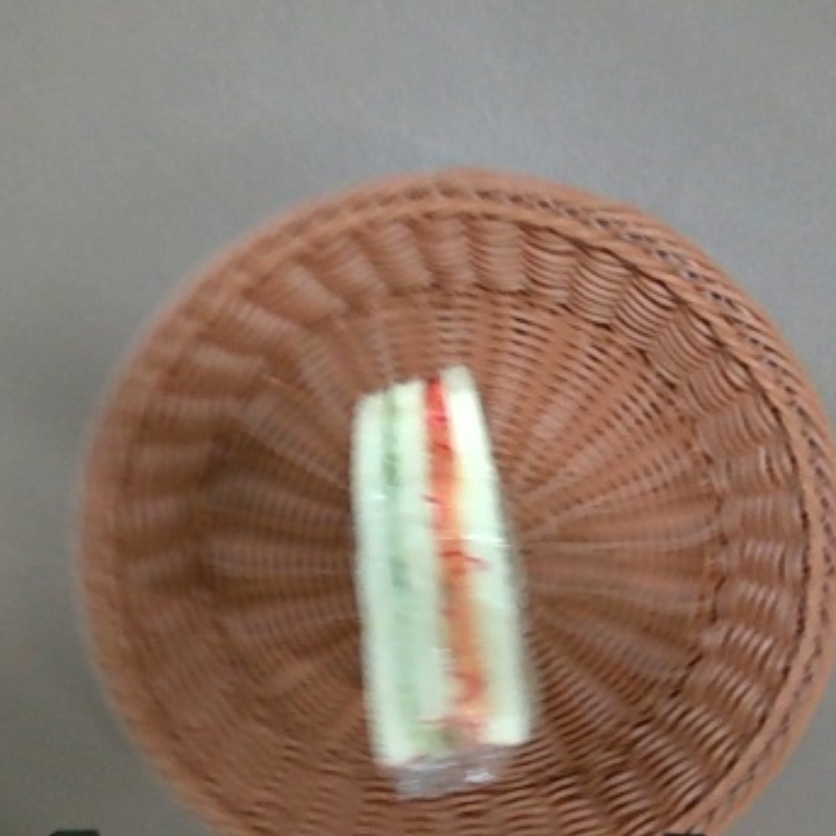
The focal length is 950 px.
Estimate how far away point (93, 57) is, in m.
0.371
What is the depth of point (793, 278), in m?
0.382
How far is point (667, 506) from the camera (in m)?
0.390
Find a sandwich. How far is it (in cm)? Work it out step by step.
Pixel: (441, 574)
Edges: (359, 592), (516, 572)
Span in pixels = √((516 − 359)² + (592 − 572)²) = 158 px
Physical span ≈ 5.4 cm
Distance from the camera = focal length × physical span ÷ span in pixels = 950 × 5.4 ÷ 158 = 32.5 cm
